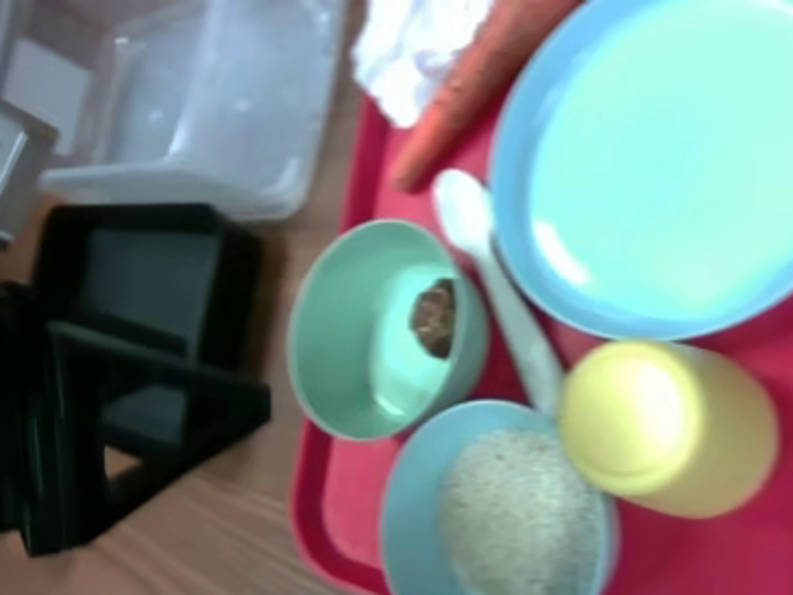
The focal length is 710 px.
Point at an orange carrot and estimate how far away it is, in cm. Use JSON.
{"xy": [486, 64], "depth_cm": 37.8}
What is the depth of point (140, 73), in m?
0.63
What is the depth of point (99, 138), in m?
0.65
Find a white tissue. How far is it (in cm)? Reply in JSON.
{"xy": [419, 31], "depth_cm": 41.4}
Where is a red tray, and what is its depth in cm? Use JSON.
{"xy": [717, 585], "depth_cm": 30.5}
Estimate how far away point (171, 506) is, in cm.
53.3
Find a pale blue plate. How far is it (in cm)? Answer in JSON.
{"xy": [704, 112], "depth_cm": 33.3}
